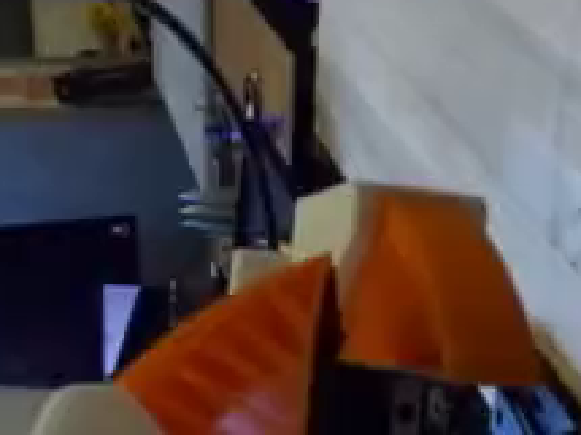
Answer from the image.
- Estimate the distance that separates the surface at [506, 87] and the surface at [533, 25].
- About 0.043 meters apart.
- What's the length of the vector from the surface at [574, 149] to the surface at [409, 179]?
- approx 0.232 meters
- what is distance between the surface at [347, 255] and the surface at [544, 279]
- It comes to 0.312 meters.
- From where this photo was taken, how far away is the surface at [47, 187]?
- Close to 2.935 meters.
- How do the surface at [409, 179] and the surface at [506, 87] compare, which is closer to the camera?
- The surface at [506, 87], I think.
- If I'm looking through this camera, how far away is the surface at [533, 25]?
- Maybe 0.479 meters.
